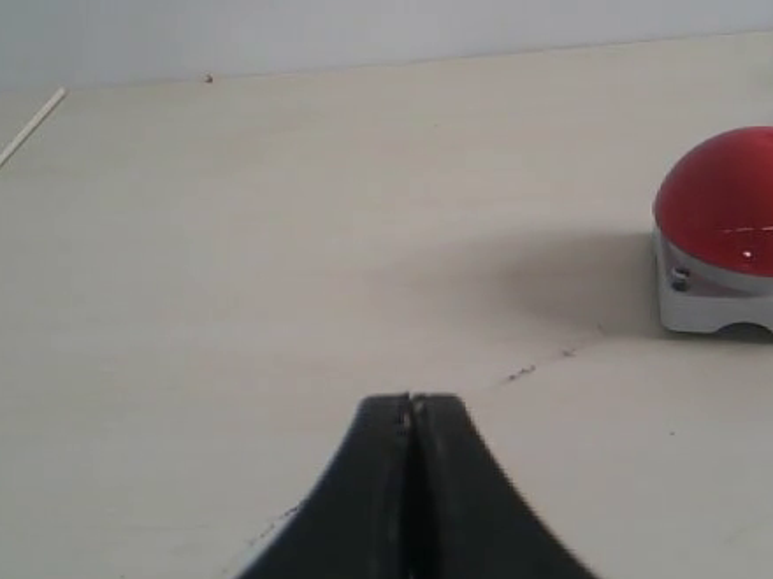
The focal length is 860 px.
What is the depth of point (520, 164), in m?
0.536
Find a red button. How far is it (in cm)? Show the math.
Pixel: (765, 204)
Edges: (759, 327), (769, 127)
Size in the image = sqrt((769 - 759)^2 + (327 - 127)^2) = 200 px
True size: about 8.6 cm
Depth = focal length * true size / size in the image = 860 * 8.6 / 200 = 37.0 cm
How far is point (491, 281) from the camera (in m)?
0.440
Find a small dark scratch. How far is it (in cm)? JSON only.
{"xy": [543, 364], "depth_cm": 38.6}
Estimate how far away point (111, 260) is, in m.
0.501
